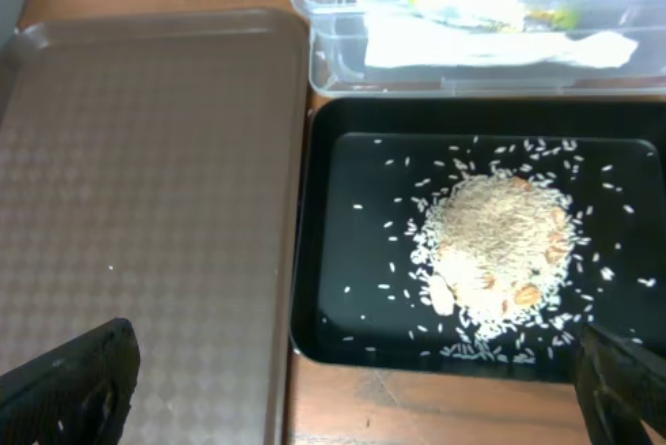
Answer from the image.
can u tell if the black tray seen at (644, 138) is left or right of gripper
The black tray seen at (644, 138)? right.
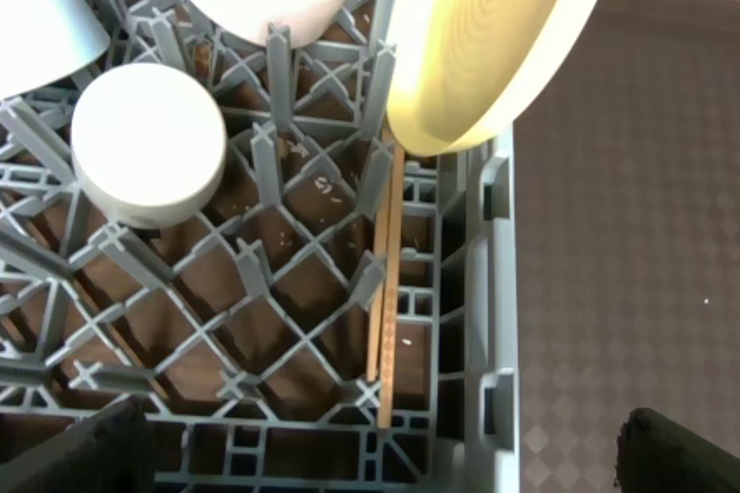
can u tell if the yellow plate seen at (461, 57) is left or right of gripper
The yellow plate seen at (461, 57)? right.
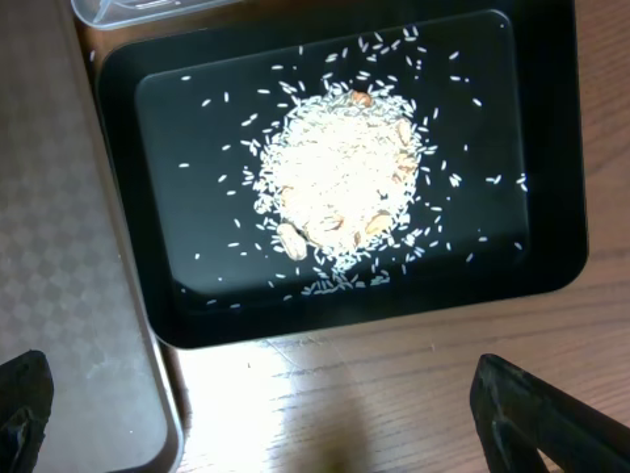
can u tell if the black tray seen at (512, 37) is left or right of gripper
The black tray seen at (512, 37)? right.
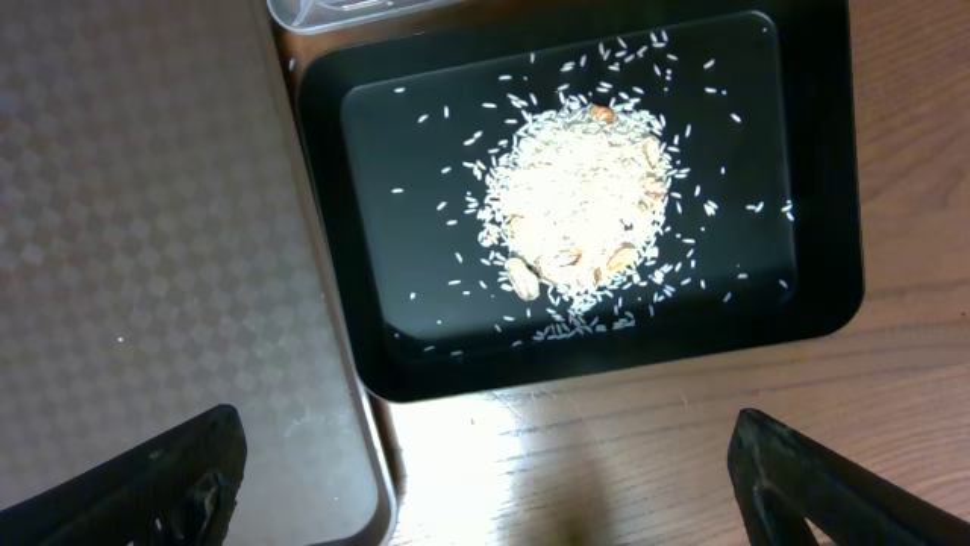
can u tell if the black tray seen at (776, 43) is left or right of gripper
The black tray seen at (776, 43)? right.
